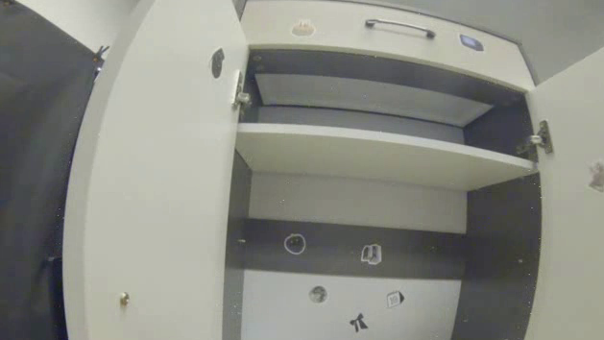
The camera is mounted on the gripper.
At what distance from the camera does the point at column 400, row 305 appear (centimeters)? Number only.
60.5
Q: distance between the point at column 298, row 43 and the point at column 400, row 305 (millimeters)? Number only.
631
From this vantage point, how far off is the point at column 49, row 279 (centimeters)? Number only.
65.8
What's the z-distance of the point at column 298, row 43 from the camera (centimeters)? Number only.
45.5
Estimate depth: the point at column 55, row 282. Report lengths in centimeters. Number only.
67.7
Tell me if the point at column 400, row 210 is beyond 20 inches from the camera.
yep
